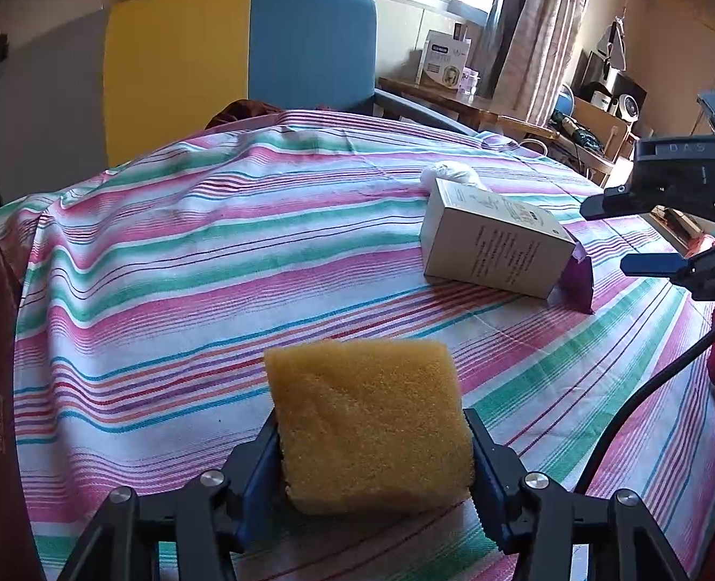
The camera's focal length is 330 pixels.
Input: How much distance lies between the cream box at 494,242 and the spot at 579,280, point to point? Measure in centimeters. Reply in plain English.
Output: My estimate is 8 centimetres.
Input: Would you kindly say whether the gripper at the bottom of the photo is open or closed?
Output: It is closed around an object, with its jaws held apart by what it is gripping.
Input: Need depth of the cream box at 494,242 from the camera. Measure in centimeters. Reply in plain English.
Output: The camera is 19 centimetres from the cream box at 494,242.
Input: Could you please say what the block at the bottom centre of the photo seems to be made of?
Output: Sponge or foam
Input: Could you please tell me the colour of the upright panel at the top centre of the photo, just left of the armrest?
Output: Muted blue
Input: For the yellow sponge at 370,425 and the striped tablecloth at 204,253, which is farther from the camera? Reply in plain English.
Output: Probably the striped tablecloth.
